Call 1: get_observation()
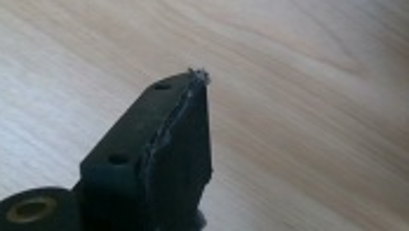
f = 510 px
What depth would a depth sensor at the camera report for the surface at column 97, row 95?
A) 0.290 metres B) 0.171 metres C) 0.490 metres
B)
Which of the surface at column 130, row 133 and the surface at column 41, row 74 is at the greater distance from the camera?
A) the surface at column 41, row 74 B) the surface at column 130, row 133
A)
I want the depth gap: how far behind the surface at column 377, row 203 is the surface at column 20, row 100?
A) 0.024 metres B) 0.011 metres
A)
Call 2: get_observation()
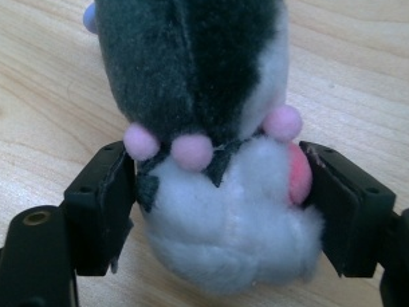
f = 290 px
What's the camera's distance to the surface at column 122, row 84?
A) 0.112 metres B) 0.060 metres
B)
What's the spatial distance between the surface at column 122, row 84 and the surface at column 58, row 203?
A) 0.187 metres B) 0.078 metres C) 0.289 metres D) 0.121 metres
B)
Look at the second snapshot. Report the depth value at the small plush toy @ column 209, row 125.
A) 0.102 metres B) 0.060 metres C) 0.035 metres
B)
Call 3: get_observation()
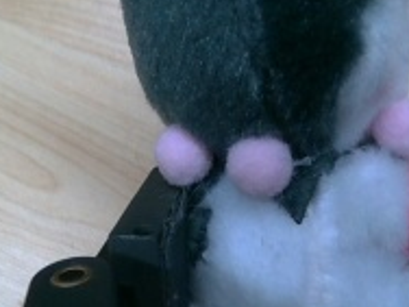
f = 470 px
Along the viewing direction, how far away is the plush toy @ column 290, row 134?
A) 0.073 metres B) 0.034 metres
A)
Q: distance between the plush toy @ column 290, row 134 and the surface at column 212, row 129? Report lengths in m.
0.013 metres.
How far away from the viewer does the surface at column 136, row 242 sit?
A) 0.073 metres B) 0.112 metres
A)
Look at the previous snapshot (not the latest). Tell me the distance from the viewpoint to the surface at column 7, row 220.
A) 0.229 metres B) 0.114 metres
B)
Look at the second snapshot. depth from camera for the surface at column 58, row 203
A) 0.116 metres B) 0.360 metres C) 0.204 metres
A)
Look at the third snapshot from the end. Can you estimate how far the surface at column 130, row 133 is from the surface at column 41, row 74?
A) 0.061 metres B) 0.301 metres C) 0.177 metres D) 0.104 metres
D)
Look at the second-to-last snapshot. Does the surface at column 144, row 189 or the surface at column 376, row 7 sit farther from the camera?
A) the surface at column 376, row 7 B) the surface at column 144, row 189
A)
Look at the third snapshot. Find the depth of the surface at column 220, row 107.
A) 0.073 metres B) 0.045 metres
A)
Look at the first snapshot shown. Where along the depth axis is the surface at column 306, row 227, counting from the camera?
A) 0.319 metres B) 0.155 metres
B)
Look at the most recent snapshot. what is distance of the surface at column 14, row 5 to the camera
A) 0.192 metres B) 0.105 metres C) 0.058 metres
A)
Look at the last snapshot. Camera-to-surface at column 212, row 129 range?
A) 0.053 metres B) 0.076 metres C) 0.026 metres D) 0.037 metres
B)
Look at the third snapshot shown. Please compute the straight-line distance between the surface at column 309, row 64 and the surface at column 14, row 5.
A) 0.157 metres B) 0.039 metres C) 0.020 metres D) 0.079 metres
A)
